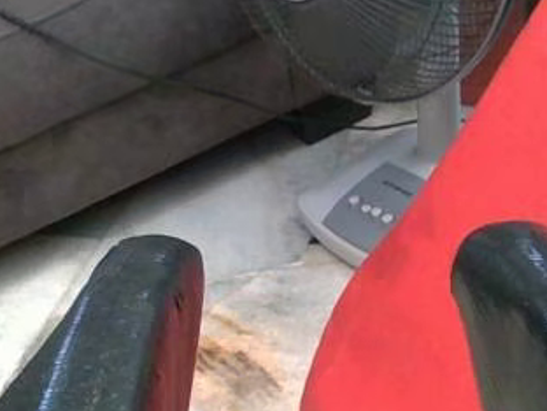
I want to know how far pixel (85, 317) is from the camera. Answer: 7.5 cm.
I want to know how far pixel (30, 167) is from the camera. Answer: 81.3 cm.
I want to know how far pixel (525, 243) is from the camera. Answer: 9.3 cm.
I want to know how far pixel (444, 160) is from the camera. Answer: 42.1 cm.
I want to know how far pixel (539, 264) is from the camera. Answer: 8.6 cm.
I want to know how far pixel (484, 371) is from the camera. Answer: 9.3 cm.
